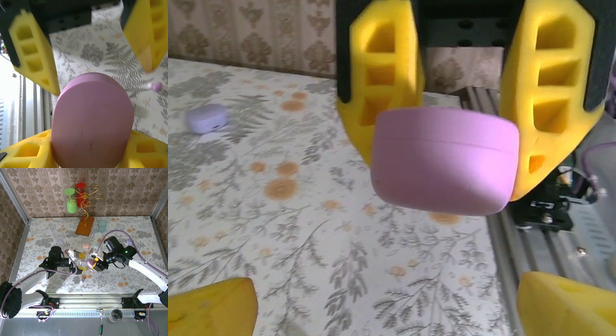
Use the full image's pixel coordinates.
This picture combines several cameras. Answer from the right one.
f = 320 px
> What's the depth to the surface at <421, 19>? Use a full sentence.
From the viewpoint of this photo, the surface at <421, 19> is 5.4in away.
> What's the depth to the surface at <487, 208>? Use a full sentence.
From the viewpoint of this photo, the surface at <487, 208> is 3.2in away.
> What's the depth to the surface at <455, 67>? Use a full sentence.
From the viewpoint of this photo, the surface at <455, 67> is 27.4in away.
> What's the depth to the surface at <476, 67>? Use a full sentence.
From the viewpoint of this photo, the surface at <476, 67> is 27.3in away.
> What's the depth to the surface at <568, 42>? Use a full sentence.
From the viewpoint of this photo, the surface at <568, 42> is 3.9in away.
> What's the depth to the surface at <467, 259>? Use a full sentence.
From the viewpoint of this photo, the surface at <467, 259> is 13.5in away.
